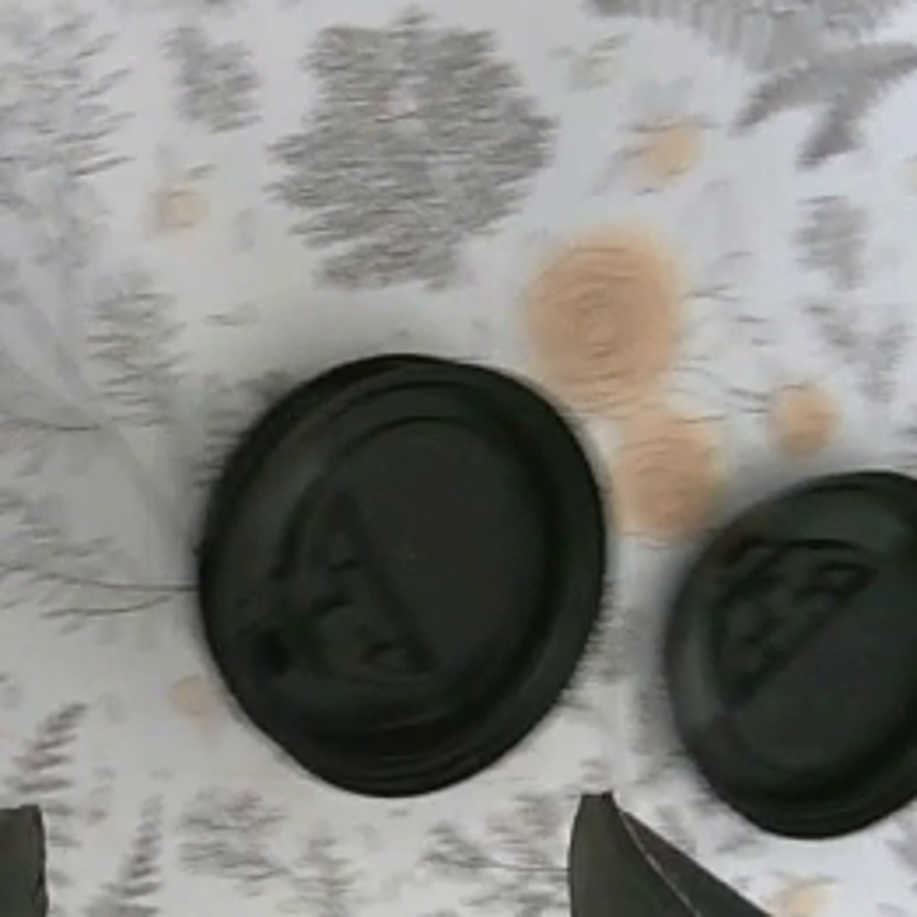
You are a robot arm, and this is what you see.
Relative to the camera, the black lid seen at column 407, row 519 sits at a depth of 29.2 cm.
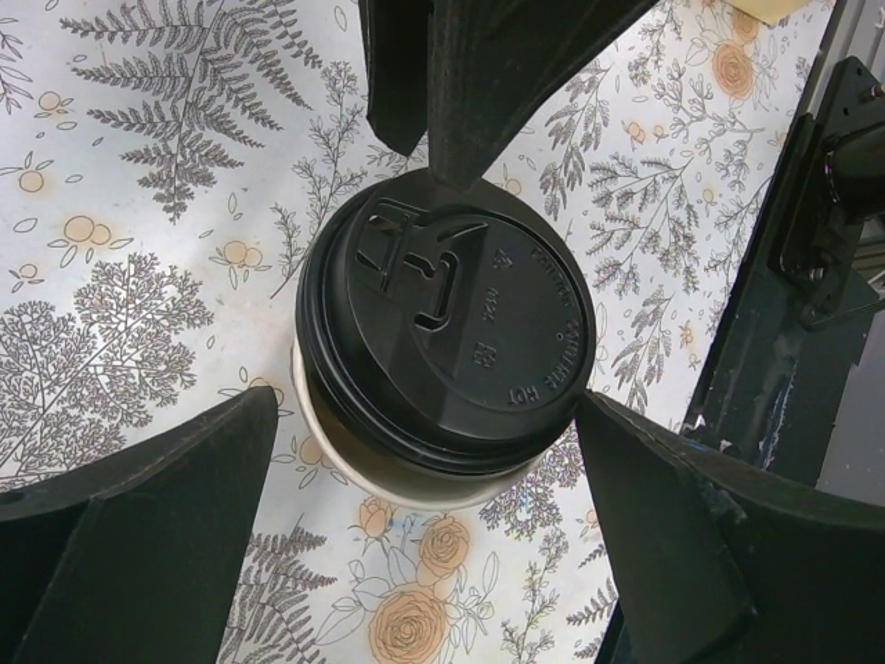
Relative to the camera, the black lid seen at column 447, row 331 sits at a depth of 13.5 cm.
